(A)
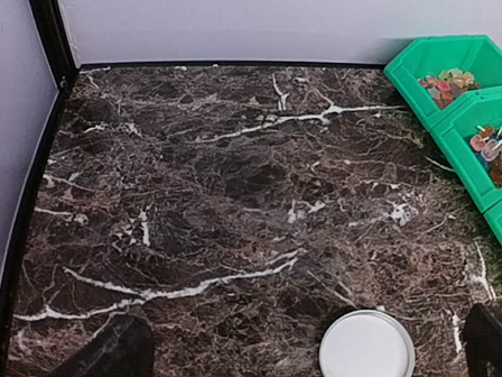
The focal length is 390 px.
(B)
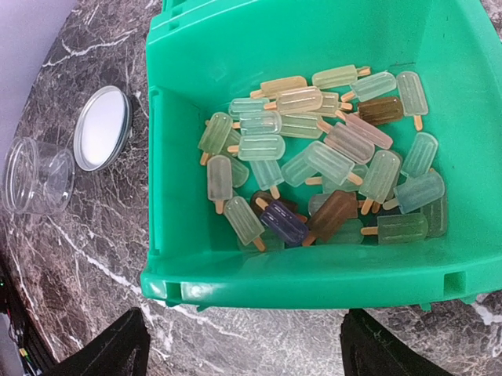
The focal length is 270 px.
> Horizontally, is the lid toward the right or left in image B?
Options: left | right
left
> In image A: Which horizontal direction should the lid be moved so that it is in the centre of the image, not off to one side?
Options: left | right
left
